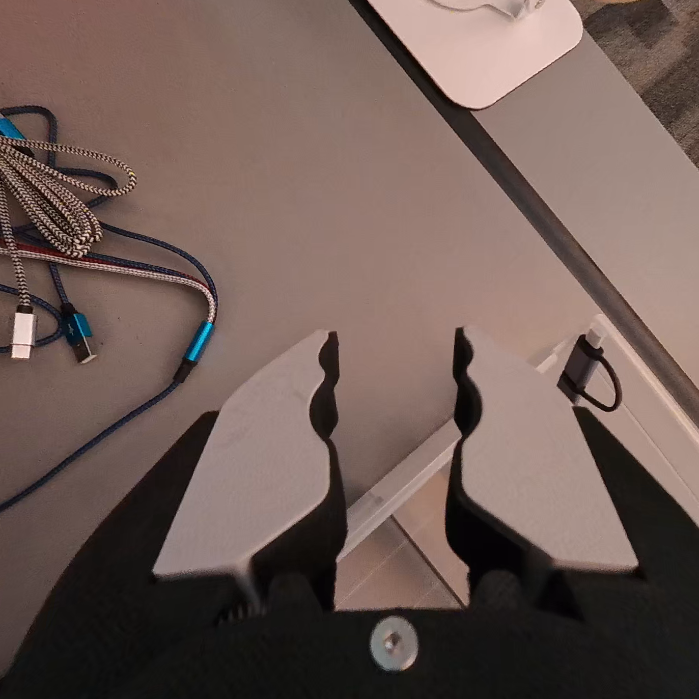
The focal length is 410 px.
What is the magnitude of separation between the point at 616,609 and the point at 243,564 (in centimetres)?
5.5

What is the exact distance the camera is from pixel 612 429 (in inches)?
9.12

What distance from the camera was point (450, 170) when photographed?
314 millimetres

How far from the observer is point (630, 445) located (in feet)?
0.74

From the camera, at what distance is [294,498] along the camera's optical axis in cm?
7.4

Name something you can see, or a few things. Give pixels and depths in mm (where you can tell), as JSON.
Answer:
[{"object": "clear plastic holder", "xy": [679, 477]}, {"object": "grey table", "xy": [282, 133], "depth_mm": 306}, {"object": "small dark adapter", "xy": [584, 371], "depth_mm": 200}, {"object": "white plug", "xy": [23, 334], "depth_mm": 241}]

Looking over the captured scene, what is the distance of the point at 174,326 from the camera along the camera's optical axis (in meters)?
0.28

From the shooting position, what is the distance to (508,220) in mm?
312

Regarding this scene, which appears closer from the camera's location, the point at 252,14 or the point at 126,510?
the point at 126,510

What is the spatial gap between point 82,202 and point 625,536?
31.0cm

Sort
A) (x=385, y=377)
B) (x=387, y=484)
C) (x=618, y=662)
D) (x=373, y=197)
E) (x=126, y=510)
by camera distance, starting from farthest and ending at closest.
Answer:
(x=373, y=197) > (x=385, y=377) > (x=387, y=484) > (x=126, y=510) > (x=618, y=662)

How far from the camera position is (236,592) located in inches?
2.53

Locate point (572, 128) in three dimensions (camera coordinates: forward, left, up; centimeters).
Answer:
(33.4, -19.4, 19.0)

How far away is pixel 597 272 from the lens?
313 mm

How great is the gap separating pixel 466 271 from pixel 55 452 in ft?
0.93

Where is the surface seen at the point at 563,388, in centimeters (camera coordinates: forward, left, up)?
(21.1, -11.9, -2.1)

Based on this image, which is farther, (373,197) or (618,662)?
(373,197)

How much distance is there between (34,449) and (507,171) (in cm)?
37.0
